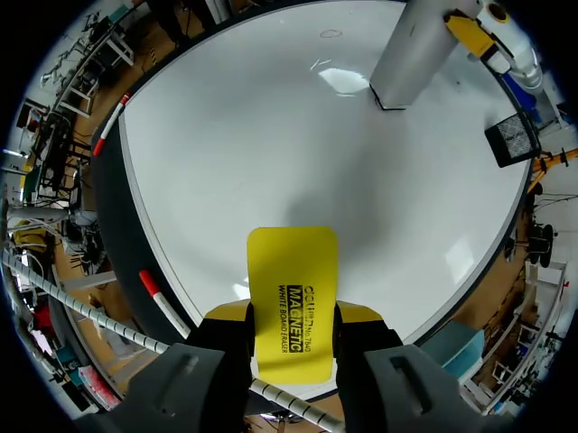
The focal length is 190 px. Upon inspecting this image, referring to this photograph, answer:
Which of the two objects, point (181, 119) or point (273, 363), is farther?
point (181, 119)

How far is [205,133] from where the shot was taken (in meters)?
0.192

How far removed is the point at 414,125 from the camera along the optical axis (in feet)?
0.587

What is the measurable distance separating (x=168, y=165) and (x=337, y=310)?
9.34 inches

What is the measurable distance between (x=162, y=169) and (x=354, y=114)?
9.55 inches

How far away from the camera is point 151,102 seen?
20.2 centimetres

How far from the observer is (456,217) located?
0.173 m

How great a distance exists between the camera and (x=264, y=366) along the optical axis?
0.088 meters

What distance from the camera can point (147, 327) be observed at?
19.4 cm

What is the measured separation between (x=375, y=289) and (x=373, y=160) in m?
0.135

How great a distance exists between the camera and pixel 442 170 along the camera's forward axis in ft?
0.575

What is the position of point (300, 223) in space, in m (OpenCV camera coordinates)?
(0.006, 0.002, 0.182)

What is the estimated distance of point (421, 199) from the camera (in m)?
0.176

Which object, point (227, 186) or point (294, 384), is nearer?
point (294, 384)

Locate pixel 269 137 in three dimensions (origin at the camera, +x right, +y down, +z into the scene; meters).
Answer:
(-0.026, -0.088, 0.187)

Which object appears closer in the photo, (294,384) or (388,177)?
(294,384)

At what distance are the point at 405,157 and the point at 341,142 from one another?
77 mm

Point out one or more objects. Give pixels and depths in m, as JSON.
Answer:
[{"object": "eraser", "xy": [292, 290], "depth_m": 0.091}]
